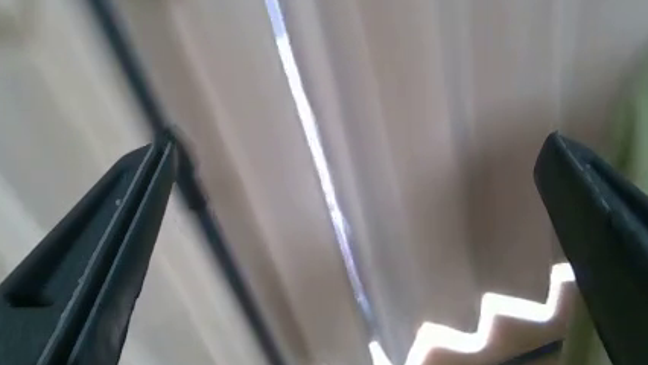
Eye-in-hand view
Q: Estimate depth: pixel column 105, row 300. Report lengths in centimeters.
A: I'd say 10.3cm.
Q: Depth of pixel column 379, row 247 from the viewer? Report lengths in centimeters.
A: I'd estimate 84.5cm.
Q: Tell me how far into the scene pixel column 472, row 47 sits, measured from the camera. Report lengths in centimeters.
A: Roughly 69.2cm from the viewpoint.
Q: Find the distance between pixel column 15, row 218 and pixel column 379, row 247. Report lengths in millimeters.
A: 540mm
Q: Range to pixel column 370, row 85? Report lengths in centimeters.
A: The camera is 69.8cm from pixel column 370, row 85.
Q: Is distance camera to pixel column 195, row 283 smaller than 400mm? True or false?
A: false
